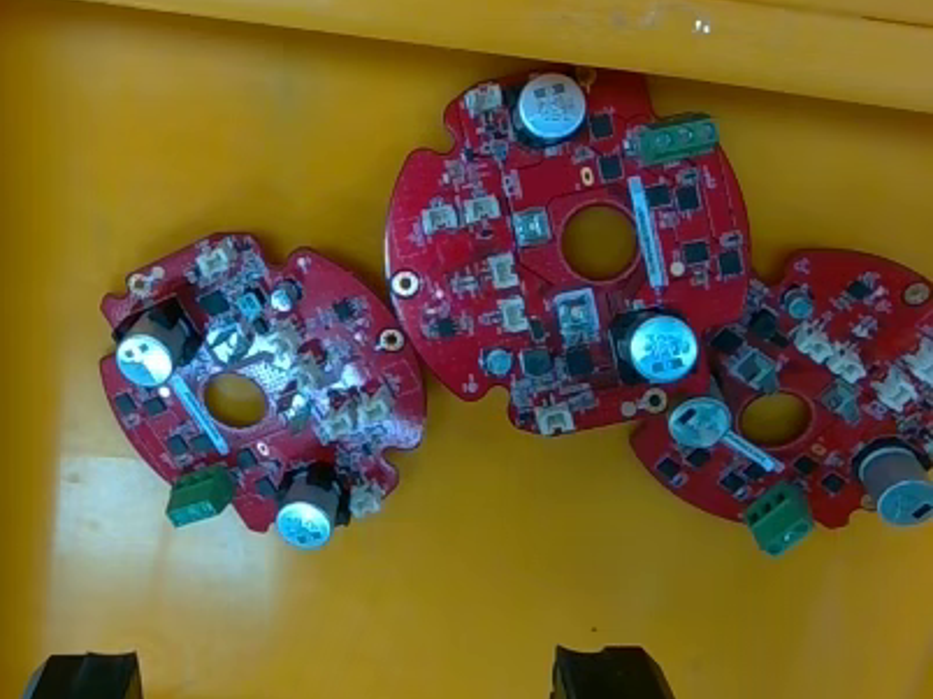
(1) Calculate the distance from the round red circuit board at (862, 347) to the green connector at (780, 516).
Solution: The segment joining the round red circuit board at (862, 347) and the green connector at (780, 516) has a length of 5.5 cm.
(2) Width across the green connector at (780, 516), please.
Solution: A gripper closing on the green connector at (780, 516) needs an opening of about 1.9 cm.
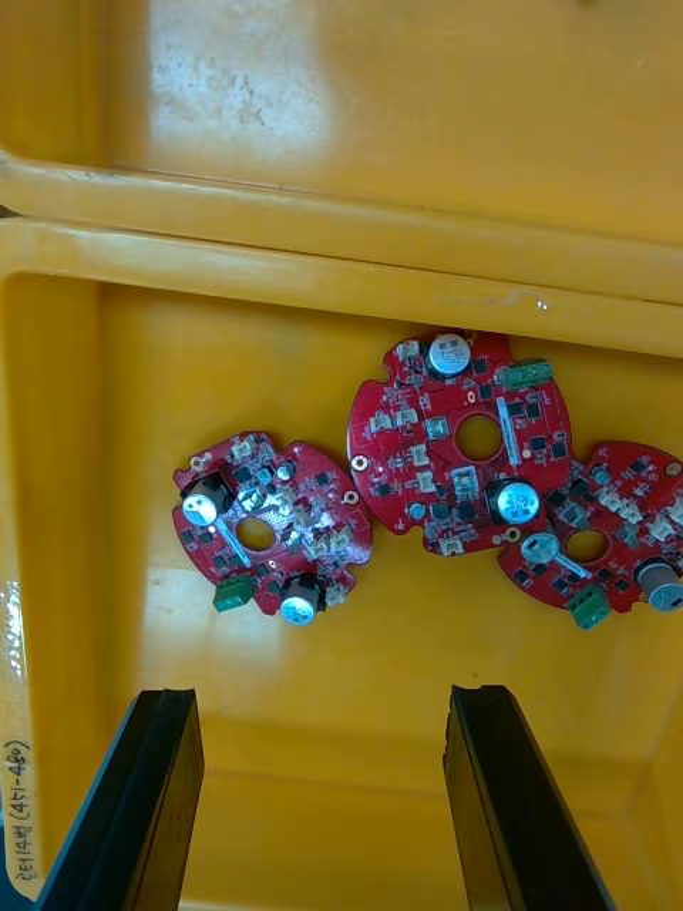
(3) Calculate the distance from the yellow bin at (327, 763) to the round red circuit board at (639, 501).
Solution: The segment joining the yellow bin at (327, 763) and the round red circuit board at (639, 501) has a length of 22.1 cm.
